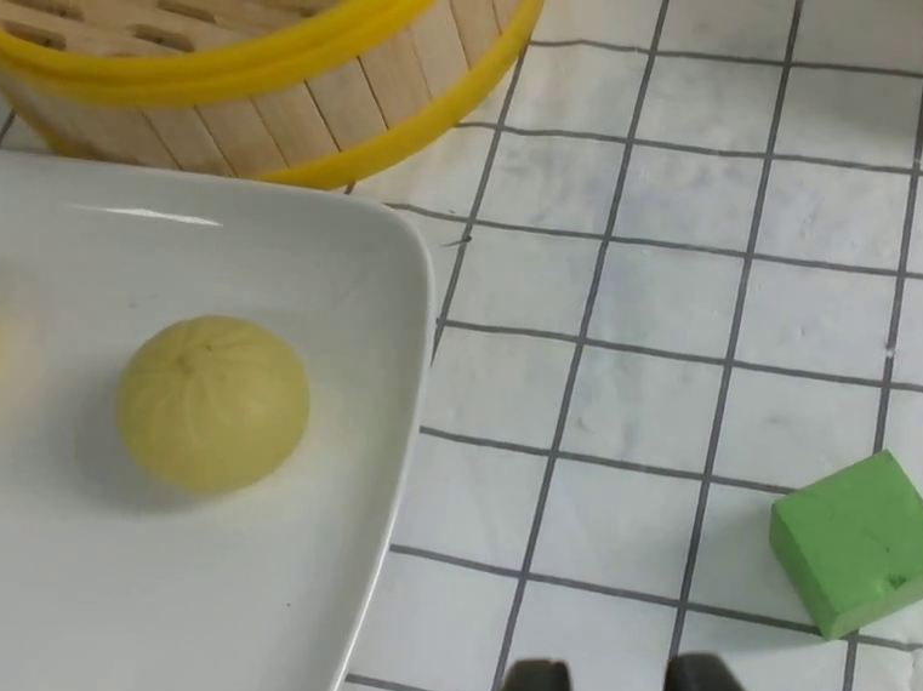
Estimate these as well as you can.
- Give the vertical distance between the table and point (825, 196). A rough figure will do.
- roughly 0 mm
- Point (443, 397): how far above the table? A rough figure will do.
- roughly 0 mm
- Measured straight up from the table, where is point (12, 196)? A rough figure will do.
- roughly 19 mm
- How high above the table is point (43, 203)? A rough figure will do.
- roughly 17 mm
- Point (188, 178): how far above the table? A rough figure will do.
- roughly 25 mm
